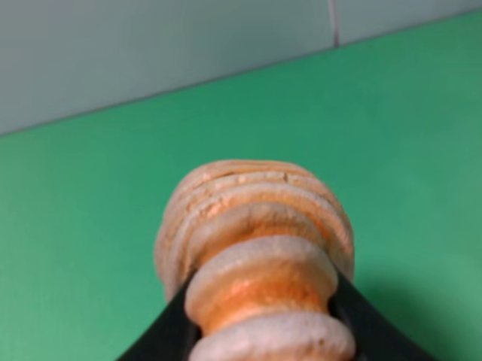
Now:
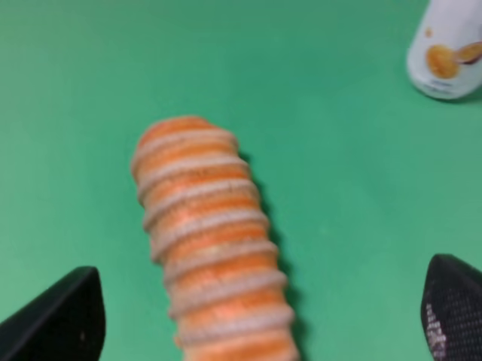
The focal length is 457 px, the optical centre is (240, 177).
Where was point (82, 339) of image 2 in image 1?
on the gripper
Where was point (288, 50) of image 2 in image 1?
[422, 106]
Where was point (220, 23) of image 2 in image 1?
[350, 89]
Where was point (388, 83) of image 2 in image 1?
out of view
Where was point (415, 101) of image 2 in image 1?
out of view
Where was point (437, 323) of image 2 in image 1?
on the gripper
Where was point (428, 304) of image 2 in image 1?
on the gripper
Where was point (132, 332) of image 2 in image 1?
out of view
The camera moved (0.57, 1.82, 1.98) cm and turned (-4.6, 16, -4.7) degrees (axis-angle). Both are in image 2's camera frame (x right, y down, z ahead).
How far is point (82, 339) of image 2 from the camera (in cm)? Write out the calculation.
In image 1: it moves with the camera, so can't triangulate
Depth by eye ≈ 9.5 cm
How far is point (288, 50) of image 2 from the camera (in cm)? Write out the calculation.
In image 1: (422, 106)
Lens distortion: small
With the camera's turn undone = (422, 106) rotated by (4.6, -16, 4.7) degrees = (294, 83)
Shift in y = 83 − 50 = 33 px
Pixels from centre = 83 − 177 = -94 px
Depth = (focal length × move down − pixels from centre × move ahead) ÷ shift = (457 × 1.82 − (-94) × 1.98) ÷ 33 = (831.74 − (-186.12)) ÷ 33 = 1017.86 ÷ 33 = 30.8 cm
